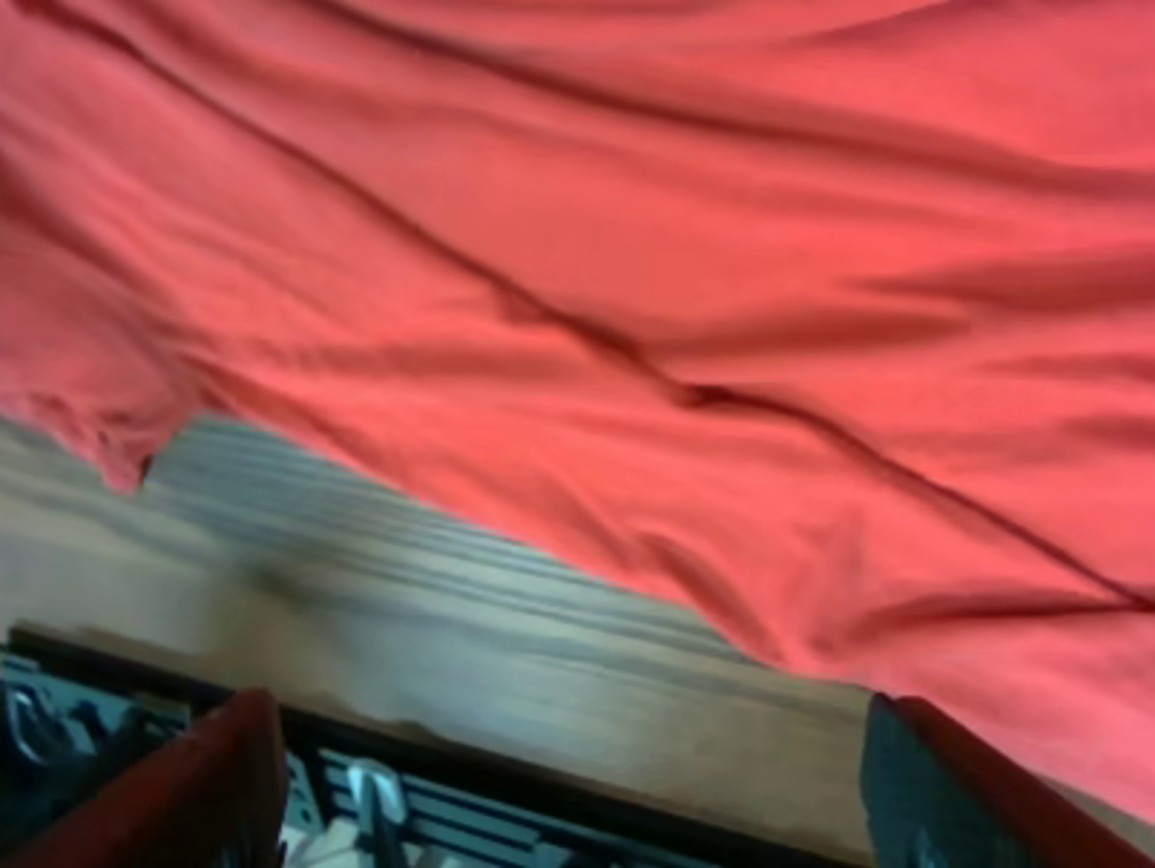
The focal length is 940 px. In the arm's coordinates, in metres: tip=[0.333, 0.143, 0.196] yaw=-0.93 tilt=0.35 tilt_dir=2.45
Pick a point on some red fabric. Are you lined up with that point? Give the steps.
Red fabric: pixel (869, 242)
Where the gripper would land: (843, 184)
Gap right in the image ≈ 0.009 m
Gap up in the image ≈ -0.016 m
Image right, in the arm's axes = (cos(yaw), sin(yaw)) = (cos(-0.93), sin(-0.93)) = (0.598, -0.802)
Image up, in the arm's axes = (-sin(yaw), cos(yaw)) = (0.802, 0.598)
Move = gap right × image right + gap up × image up = 0.009 × (0.598, -0.802) + (-0.016) × (0.802, 0.598) = (-0.007, -0.017) m
Goal = tip + move = (0.333, 0.143) + (-0.007, -0.017) = (0.326, 0.126) m
Length of the move = √((-0.007)² + (-0.017)²) = 0.018 m
Lined up (within 0.02 m)? 0.018 < 0.02, so yes
